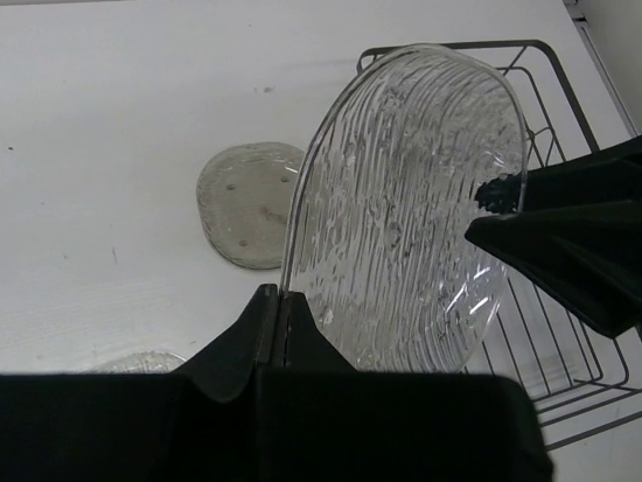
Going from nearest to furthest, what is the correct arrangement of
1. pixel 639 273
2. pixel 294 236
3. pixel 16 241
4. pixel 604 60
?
pixel 294 236
pixel 639 273
pixel 16 241
pixel 604 60

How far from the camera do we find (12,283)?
0.415 m

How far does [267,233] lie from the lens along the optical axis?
498 millimetres

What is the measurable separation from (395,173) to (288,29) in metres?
0.493

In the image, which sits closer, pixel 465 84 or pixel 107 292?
pixel 465 84

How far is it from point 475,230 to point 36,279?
1.317 feet

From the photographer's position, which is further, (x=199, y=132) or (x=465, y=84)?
(x=199, y=132)

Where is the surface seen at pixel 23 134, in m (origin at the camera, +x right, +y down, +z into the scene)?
(-0.308, -0.111, 0.460)

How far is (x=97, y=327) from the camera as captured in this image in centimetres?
42.3

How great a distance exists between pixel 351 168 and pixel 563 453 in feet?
1.674

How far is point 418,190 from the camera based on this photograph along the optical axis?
0.185m

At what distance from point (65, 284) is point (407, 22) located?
0.552m

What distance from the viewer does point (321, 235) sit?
152mm

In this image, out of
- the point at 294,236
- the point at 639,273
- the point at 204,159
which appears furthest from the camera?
the point at 204,159

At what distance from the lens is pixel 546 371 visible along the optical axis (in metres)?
0.529

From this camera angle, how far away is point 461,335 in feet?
0.724

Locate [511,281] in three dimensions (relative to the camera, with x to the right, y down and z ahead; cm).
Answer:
(22.8, 4.9, 55.5)

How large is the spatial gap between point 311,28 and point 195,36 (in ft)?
0.495

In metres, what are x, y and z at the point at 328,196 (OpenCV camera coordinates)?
(0.002, -0.014, 0.148)

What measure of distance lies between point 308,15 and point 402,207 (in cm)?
51.5

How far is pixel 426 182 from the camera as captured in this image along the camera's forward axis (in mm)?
186

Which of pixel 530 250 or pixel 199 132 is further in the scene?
pixel 199 132

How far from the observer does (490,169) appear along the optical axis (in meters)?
0.209
